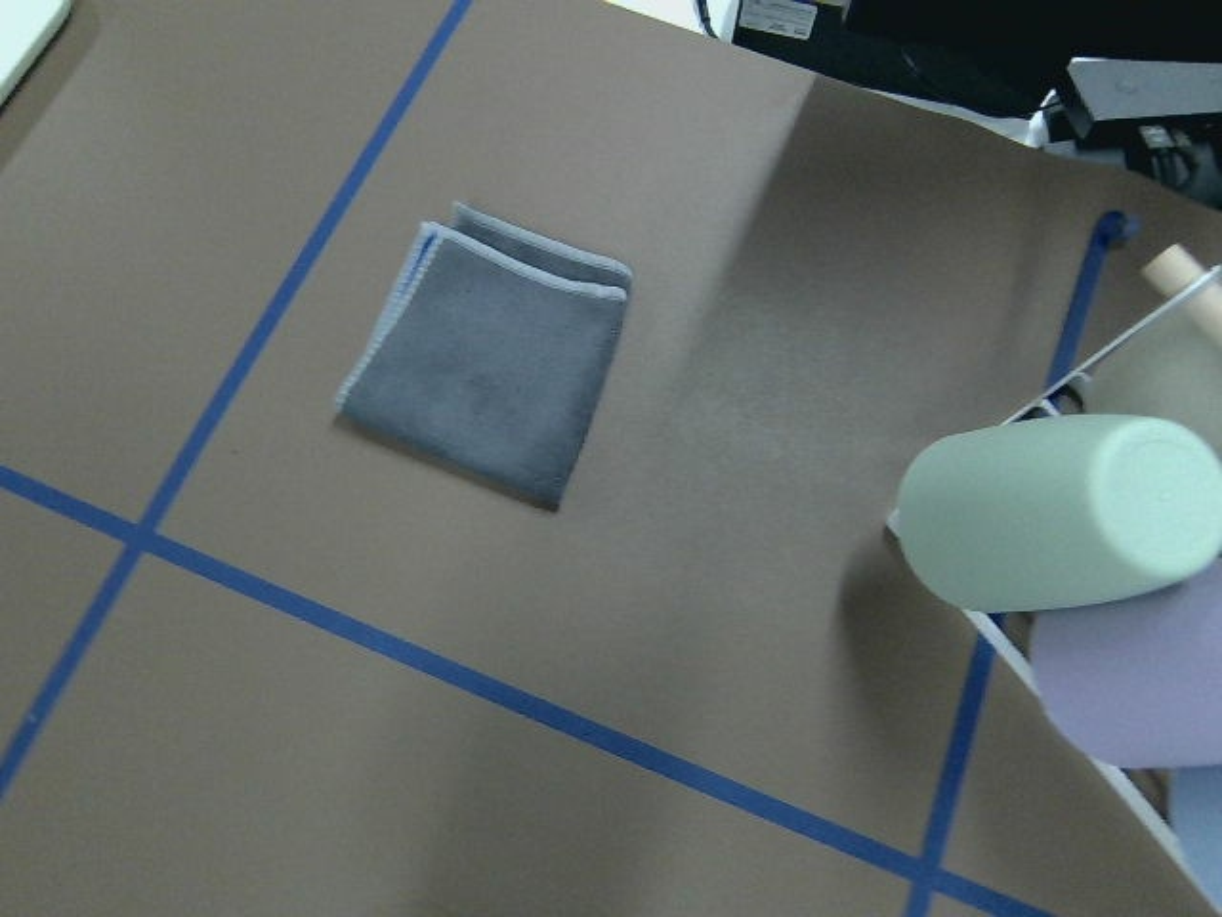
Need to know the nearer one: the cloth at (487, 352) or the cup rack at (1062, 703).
The cup rack.
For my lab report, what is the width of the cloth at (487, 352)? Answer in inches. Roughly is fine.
5 inches.
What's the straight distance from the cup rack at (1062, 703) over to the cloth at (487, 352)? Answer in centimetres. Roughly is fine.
31 centimetres.
